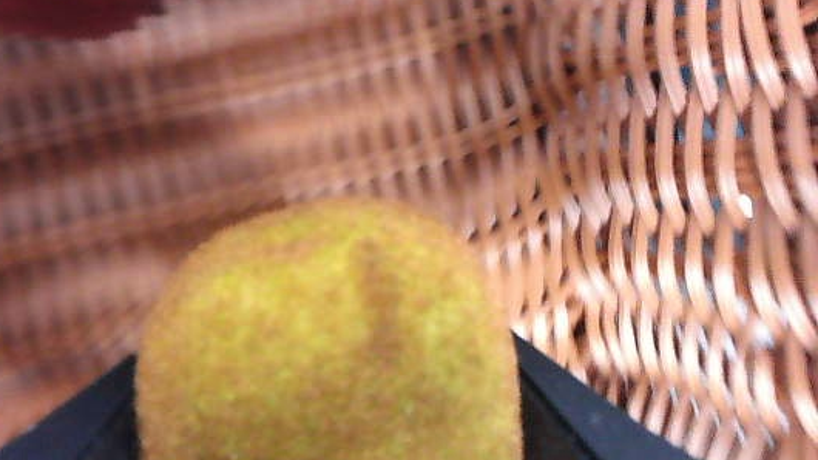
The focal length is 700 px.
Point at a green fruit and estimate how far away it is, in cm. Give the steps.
Location: (329, 392)
Edges: (138, 373), (514, 373)
Span in the image = 514 − 138 = 376 px
Actual span ≈ 4.8 cm
Distance from the camera = focal length × actual span / span in the image = 700 × 4.8 / 376 = 8.9 cm
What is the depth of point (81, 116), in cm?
13.6
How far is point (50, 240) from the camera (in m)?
0.140
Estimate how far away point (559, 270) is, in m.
0.150
